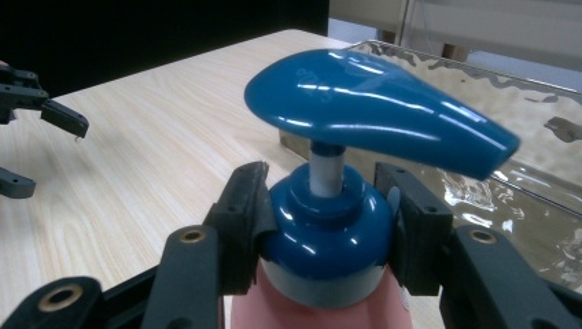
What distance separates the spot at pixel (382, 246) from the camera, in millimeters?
65mm
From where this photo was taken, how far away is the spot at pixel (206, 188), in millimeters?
279mm
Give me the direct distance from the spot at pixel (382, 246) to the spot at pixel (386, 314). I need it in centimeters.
2.2cm
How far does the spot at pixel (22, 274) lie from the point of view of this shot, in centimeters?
21.7cm
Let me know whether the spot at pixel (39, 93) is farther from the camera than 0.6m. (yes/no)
No
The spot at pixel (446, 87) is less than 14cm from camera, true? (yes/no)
No
